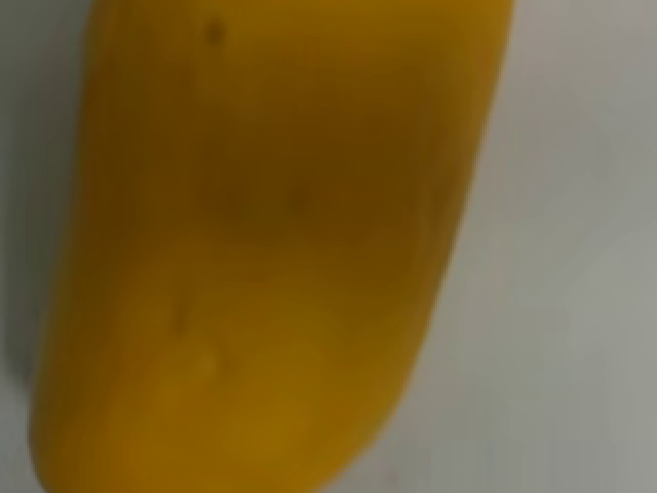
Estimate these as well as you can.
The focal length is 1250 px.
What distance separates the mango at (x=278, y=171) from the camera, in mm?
Depth: 174 mm.
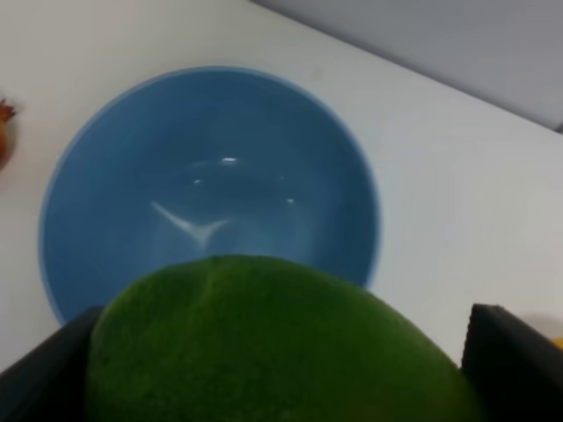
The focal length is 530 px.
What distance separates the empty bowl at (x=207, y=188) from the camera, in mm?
Depth: 395 mm.
